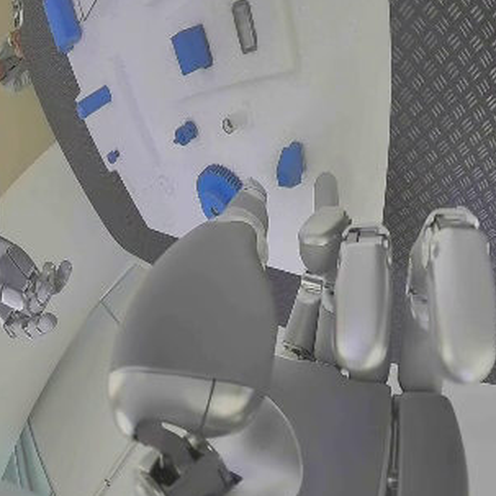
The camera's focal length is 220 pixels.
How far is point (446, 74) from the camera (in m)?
0.086
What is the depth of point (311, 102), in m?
0.127
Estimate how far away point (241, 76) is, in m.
0.127
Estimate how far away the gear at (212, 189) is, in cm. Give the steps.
True span ≈ 4.0 cm
Edge pixels: (201, 204), (229, 169)
Span in pixels = √((229 − 201)² + (204 − 169)²) = 45 px
Depth = focal length × true span ÷ span in pixels = 220 × 4.0 ÷ 45 = 19.6 cm
